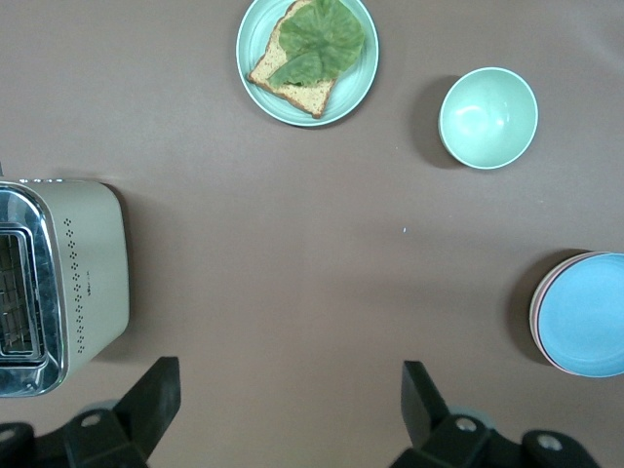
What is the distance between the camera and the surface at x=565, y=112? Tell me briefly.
Roughly 56.3 cm from the viewpoint.
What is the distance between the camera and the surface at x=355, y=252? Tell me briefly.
Roughly 59.1 cm from the viewpoint.
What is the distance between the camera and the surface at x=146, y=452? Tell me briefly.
Roughly 12.5 cm from the viewpoint.
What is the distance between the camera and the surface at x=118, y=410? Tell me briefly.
Roughly 11.6 cm from the viewpoint.
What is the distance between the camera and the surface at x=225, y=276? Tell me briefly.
Roughly 59.5 cm from the viewpoint.
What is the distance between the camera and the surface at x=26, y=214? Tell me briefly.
Roughly 40.5 cm from the viewpoint.
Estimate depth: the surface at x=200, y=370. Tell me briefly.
Somewhere near 61.9 cm.
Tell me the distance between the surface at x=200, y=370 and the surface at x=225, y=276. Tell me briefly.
approx 16.7 cm
